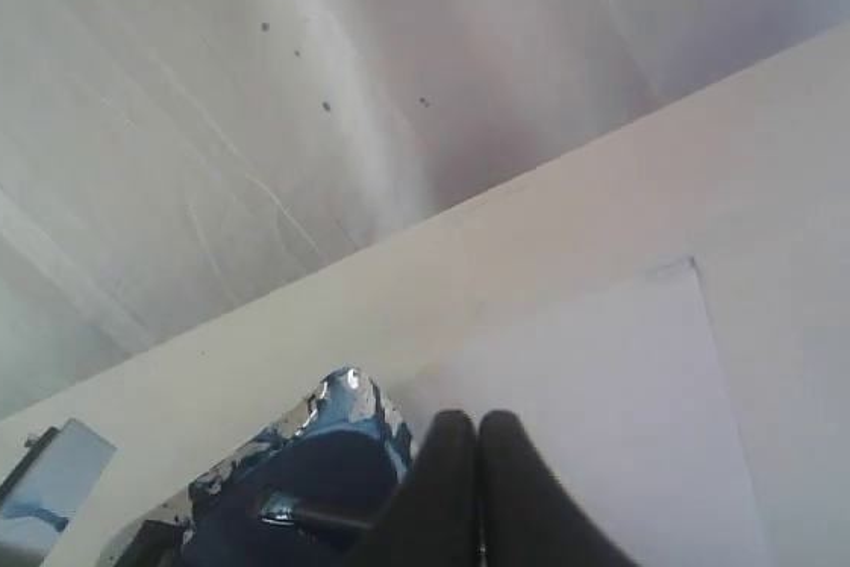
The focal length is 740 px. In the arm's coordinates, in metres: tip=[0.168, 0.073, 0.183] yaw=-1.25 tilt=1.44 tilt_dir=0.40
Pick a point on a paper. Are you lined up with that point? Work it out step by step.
Paper: at (609, 376)
Where the gripper would land, going straight down: below the image
Gap right in the image ≈ -0.011 m
Gap up in the image ≈ 0.259 m
Image right, in the arm's axes = (cos(yaw), sin(yaw)) = (cos(-1.25), sin(-1.25)) = (0.315, -0.949)
Image up, in the arm's axes = (-sin(yaw), cos(yaw)) = (0.949, 0.315)
Move = gap right · image right + gap up · image up = -0.011 · (0.315, -0.949) + 0.259 · (0.949, 0.315) = (0.242, 0.092) m
Goal = tip + move = (0.168, 0.073) + (0.242, 0.092) = (0.410, 0.165) m
Distance to move = √(0.242² + 0.092²) = 0.259 m
Lined up (within 0.02 m)? 0.259 ≥ 0.02, so no
